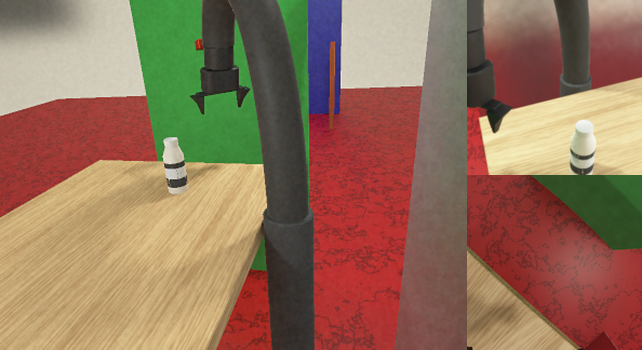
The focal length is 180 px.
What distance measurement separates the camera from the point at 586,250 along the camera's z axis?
2.922 feet

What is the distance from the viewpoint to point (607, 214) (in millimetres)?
621

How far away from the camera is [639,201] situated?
15.92 inches

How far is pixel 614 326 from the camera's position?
2.989ft

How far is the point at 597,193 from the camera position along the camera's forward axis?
1.784 feet

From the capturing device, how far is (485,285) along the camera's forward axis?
27.8 centimetres

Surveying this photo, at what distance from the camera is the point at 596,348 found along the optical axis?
2.704ft

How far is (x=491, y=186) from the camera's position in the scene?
0.858 meters

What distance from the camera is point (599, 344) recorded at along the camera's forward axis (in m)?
0.831
